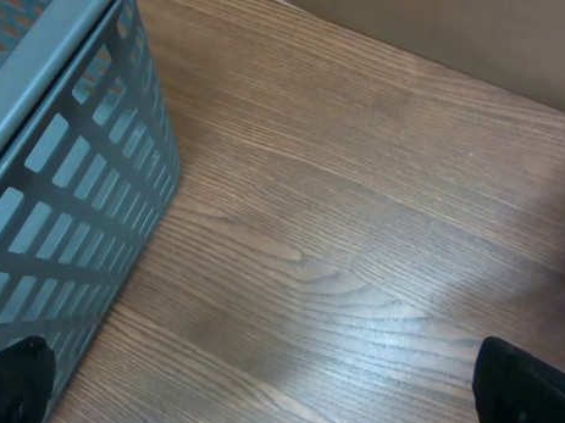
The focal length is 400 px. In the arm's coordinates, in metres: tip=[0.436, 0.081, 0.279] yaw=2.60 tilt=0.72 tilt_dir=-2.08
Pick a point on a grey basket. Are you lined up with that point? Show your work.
Grey basket: pixel (15, 220)
Going straight down, the gripper lands at: (264, 337)
Error right in the image: about -0.102 m
Error up in the image: about 0.049 m
Image right, in the arm's axes = (cos(yaw), sin(yaw)) = (cos(2.60), sin(2.60)) = (-0.857, 0.516)
Image up, in the arm's axes = (-sin(yaw), cos(yaw)) = (-0.516, -0.857)
Move = error right * image right + error up * image up = -0.102 * (-0.857, 0.516) + 0.049 * (-0.516, -0.857) = (0.062, -0.095) m
New position = tip + move = (0.436, 0.081) + (0.062, -0.095) = (0.498, -0.014) m
Distance to move = sqrt(0.062^2 + (-0.095)^2) = 0.113 m
Lined up (within 0.02 m)? 0.113 >= 0.02, so no
